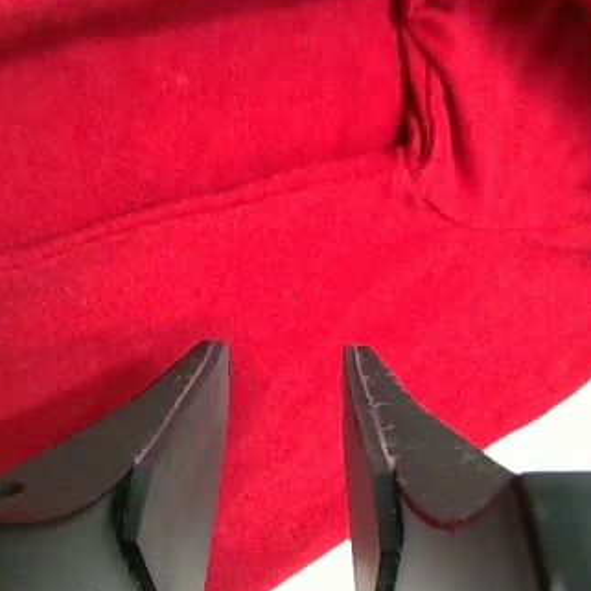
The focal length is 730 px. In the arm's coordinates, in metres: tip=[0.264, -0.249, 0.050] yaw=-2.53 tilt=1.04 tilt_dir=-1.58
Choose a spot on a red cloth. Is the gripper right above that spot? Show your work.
Red cloth: at (94, 102)
Spot straight below the gripper: (196, 339)
Gap right in the image: about -0.023 m
Gap up in the image: about 0.054 m
Image right, in the arm's axes = (cos(yaw), sin(yaw)) = (cos(-2.53), sin(-2.53)) = (-0.819, -0.574)
Image up, in the arm's axes = (-sin(yaw), cos(yaw)) = (0.574, -0.819)
Move = gap right * image right + gap up * image up = -0.023 * (-0.819, -0.574) + 0.054 * (0.574, -0.819) = (0.050, -0.031) m
New position = tip + move = (0.264, -0.249) + (0.050, -0.031) = (0.314, -0.280) m
Distance to move = sqrt(0.050^2 + (-0.031)^2) = 0.059 m
Lined up (within 0.02 m)? 0.059 >= 0.02, so no
